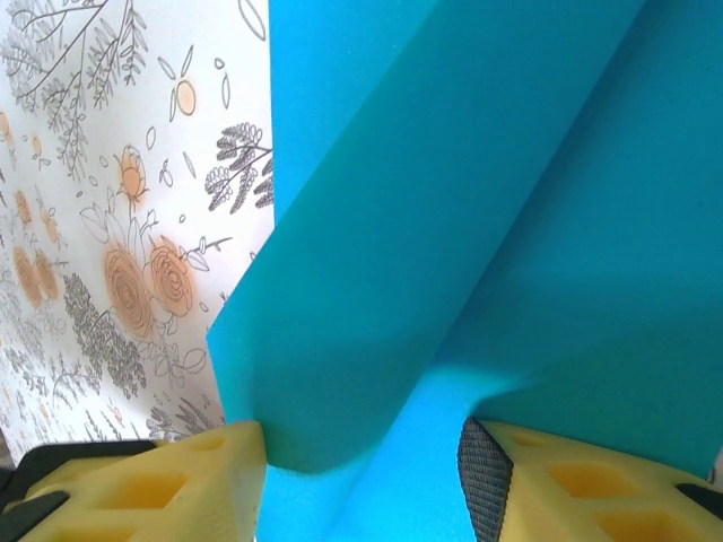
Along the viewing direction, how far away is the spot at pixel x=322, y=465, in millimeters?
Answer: Somewhere near 97 millimeters.
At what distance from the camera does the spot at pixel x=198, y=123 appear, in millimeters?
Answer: Maybe 122 millimeters.
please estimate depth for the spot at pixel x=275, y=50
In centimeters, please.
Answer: Estimated at 9.3 centimeters.
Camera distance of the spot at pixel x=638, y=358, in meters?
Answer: 0.065 meters, roughly.
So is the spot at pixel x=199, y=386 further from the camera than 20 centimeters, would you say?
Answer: No
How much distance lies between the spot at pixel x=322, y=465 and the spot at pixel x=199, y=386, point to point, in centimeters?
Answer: About 8.7 centimeters, straight-line.
